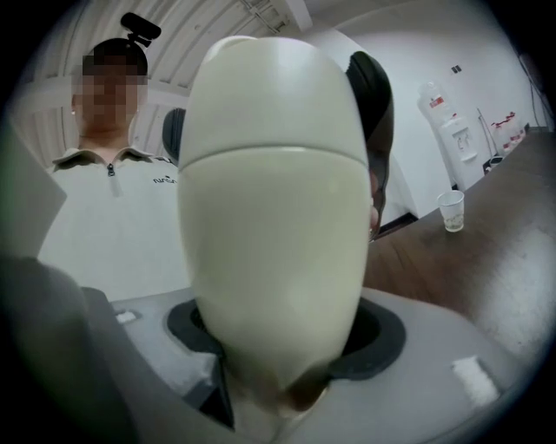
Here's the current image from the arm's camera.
1. Compute the depth of the surface at column 192, row 232 in camera coordinates. (in cm)
6.2
2. Compute the depth of the surface at column 352, row 192 in camera coordinates. (in cm)
5.9
3. Compute the depth of the surface at column 193, row 111 in camera coordinates. (in cm)
5.9
4. Compute the depth of the surface at column 370, row 282 in camera coordinates. (in cm)
27.9
5. Compute the depth of the surface at column 190, row 212 in camera coordinates. (in cm)
6.2
6. Compute the depth of the surface at column 320, row 259 in camera coordinates. (in cm)
5.7
